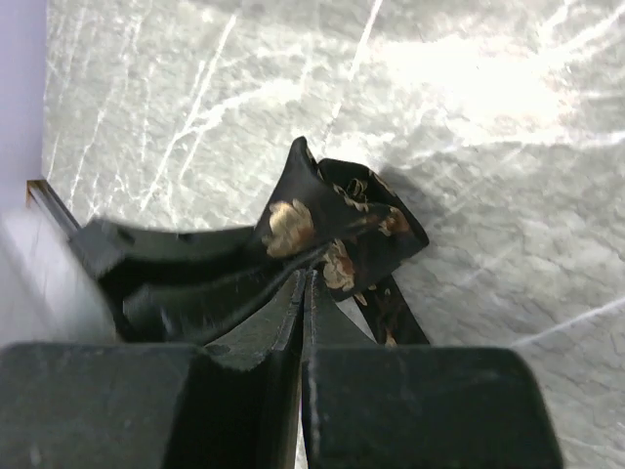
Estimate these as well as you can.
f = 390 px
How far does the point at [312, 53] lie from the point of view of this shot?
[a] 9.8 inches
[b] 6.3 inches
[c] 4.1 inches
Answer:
[a] 9.8 inches
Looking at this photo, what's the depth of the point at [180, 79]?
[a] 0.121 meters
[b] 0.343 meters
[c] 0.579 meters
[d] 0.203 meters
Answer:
[b] 0.343 meters
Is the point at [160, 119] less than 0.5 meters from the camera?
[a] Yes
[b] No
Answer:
[a] Yes
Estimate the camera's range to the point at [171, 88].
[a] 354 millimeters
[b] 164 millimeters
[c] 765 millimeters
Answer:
[a] 354 millimeters
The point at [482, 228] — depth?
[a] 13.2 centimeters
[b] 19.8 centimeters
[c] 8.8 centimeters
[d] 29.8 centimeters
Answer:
[b] 19.8 centimeters
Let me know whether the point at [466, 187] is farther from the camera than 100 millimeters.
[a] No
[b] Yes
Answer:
[b] Yes
